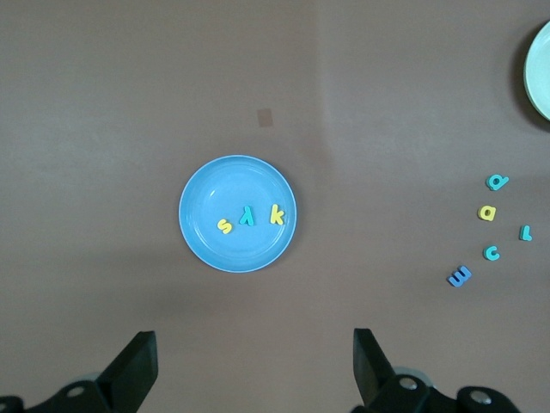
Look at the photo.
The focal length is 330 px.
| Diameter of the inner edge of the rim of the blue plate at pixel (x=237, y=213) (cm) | 18.7 |
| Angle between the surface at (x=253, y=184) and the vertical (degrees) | 89 |
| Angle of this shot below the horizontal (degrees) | 86 |
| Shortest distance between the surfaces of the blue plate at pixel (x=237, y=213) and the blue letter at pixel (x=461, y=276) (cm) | 28.5 |
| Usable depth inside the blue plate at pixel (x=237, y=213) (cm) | 1.7 |
